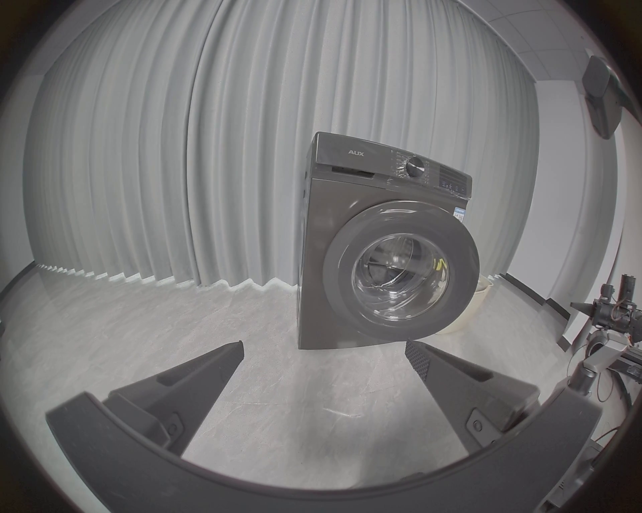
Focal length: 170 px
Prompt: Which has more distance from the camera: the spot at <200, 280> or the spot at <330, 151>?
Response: The spot at <200, 280>.

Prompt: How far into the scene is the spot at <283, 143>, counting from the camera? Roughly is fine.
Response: About 80 cm.

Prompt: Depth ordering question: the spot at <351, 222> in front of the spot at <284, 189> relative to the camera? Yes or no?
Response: Yes.

